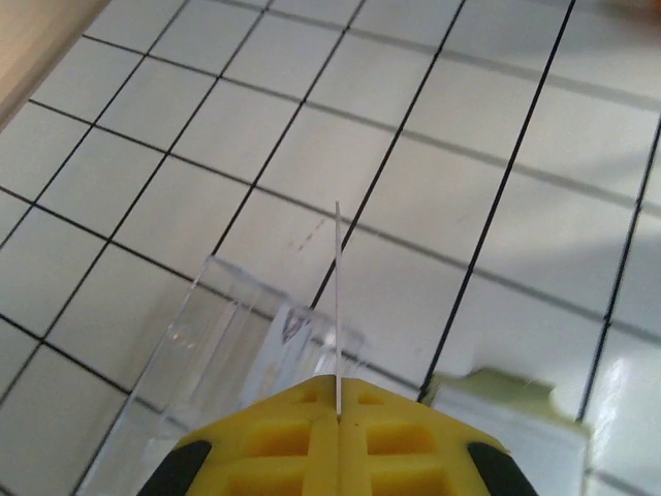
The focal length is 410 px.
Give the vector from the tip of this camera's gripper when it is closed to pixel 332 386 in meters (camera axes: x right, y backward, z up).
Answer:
(-0.001, 0.011, 0.007)

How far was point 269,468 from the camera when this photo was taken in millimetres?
58

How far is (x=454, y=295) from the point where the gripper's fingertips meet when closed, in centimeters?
23.7

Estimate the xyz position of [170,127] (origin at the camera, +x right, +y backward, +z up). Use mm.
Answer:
(-158, -407, 123)

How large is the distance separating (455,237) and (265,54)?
276mm

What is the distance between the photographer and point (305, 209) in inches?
13.95

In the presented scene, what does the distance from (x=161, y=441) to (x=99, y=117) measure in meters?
0.33

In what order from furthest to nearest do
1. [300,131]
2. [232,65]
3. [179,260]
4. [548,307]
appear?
[232,65] > [300,131] > [179,260] > [548,307]

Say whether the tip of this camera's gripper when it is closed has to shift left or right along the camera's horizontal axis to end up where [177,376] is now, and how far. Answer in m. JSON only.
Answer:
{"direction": "left", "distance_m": 0.119}

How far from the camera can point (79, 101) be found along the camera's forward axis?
0.44 metres

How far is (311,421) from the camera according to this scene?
71mm

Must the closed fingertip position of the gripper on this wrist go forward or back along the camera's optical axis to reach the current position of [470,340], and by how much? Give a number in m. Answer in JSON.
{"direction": "forward", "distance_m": 0.204}

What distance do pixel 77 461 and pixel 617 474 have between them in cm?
37.4

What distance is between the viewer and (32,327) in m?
0.35

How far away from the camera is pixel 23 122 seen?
43.8cm

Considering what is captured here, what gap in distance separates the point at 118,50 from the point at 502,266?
466 millimetres

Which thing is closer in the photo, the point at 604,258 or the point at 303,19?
the point at 604,258

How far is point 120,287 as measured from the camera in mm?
351

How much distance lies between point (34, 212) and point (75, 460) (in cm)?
23.4

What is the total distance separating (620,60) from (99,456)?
0.55 meters

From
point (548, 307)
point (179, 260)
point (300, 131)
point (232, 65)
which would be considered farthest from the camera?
point (232, 65)

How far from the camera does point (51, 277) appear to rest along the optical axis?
1.194ft

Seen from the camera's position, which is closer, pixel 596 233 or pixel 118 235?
pixel 596 233

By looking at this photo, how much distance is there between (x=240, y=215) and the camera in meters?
0.36

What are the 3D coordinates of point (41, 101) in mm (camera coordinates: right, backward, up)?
(-316, -446, 164)

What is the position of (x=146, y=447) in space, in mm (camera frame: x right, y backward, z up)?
(-135, -300, -146)

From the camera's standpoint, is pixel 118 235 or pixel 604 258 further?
pixel 118 235
